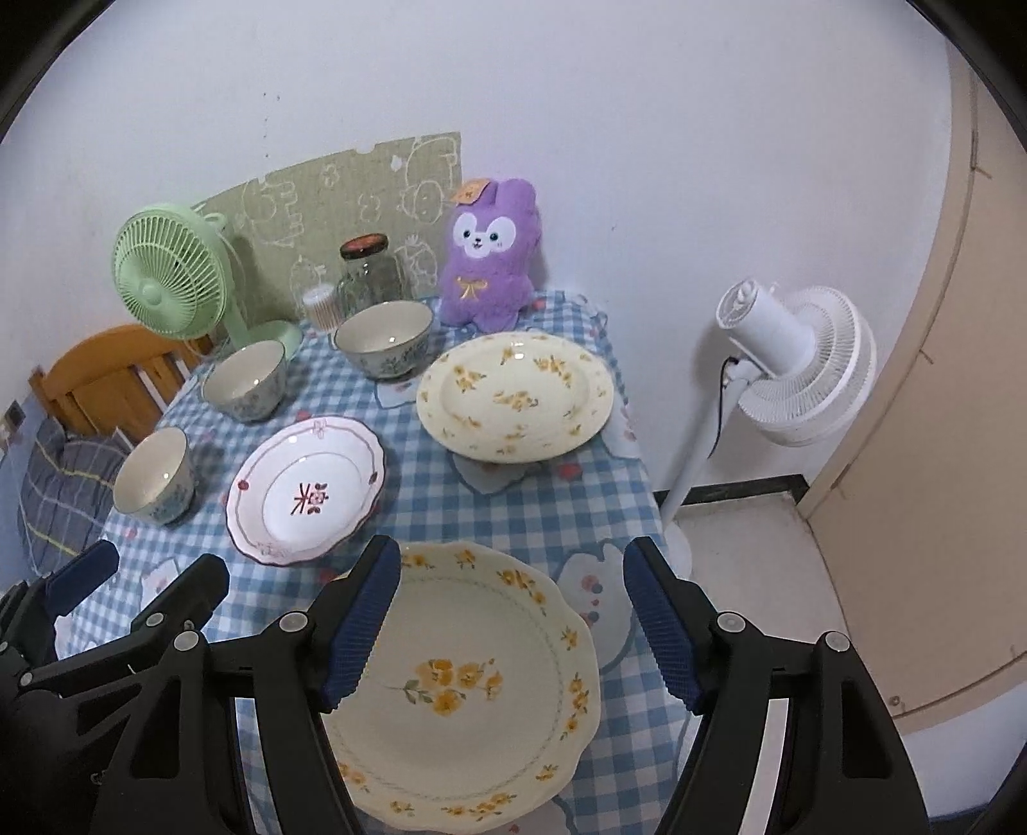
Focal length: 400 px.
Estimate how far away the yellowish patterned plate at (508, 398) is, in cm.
41.6
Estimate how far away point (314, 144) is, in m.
0.41
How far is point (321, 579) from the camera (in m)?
0.30
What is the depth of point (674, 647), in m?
0.07
